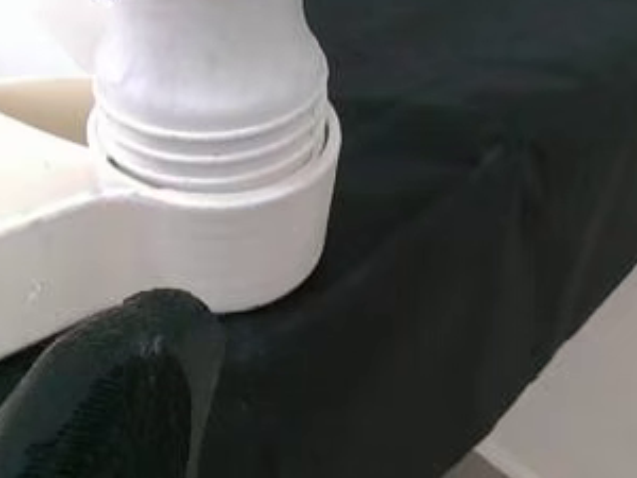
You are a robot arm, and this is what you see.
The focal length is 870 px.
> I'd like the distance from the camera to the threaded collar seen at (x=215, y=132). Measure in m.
About 0.191 m.
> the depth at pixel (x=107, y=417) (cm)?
That's 7.6 cm.
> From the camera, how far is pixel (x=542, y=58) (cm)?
Estimated at 32.2 cm.
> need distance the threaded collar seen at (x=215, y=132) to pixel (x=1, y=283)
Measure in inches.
About 2.2 in, straight-line.
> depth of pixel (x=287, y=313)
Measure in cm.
Close to 21.5 cm.
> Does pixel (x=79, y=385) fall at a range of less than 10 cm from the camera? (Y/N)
Y
